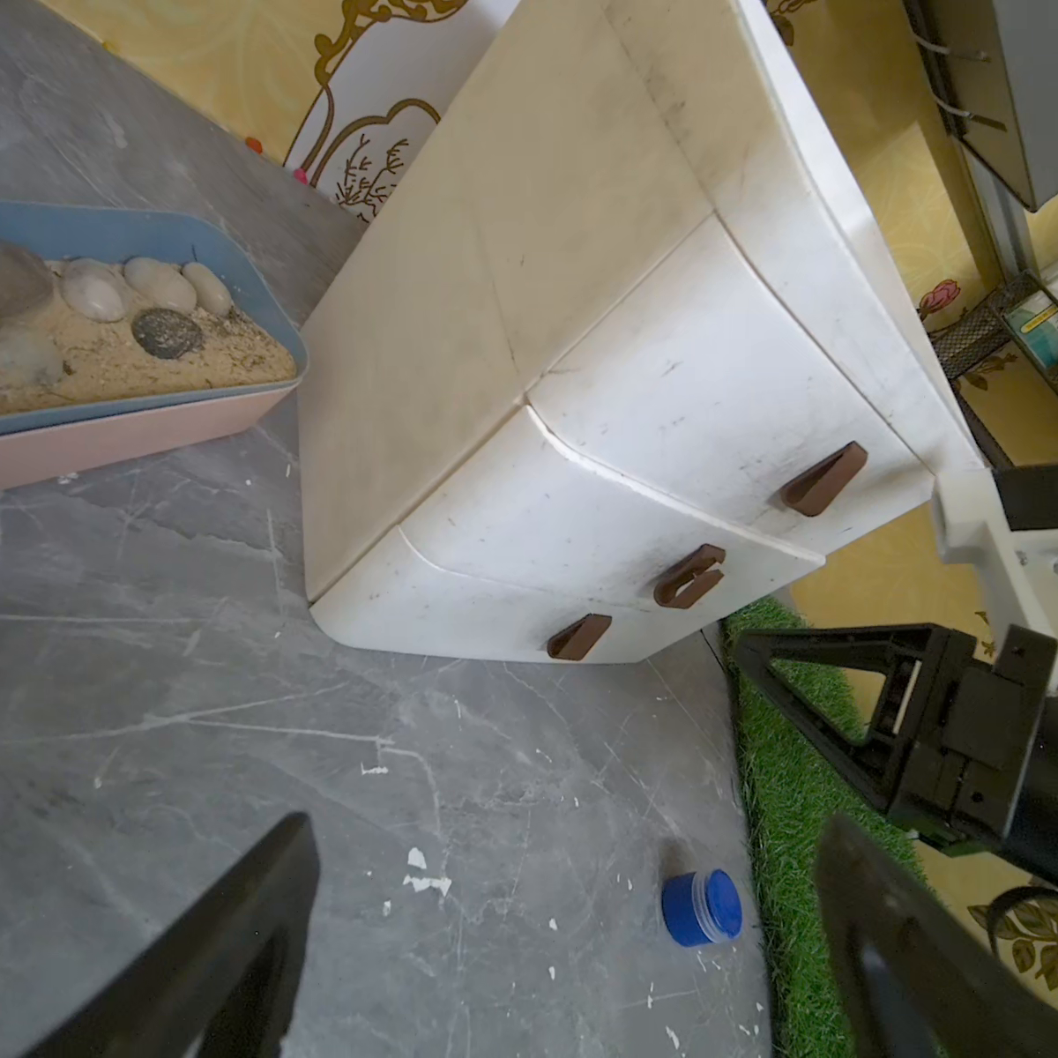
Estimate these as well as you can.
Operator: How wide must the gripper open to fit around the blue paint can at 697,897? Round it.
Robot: Probably around 5 centimetres.
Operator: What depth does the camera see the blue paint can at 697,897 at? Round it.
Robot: The camera is 33 centimetres from the blue paint can at 697,897.
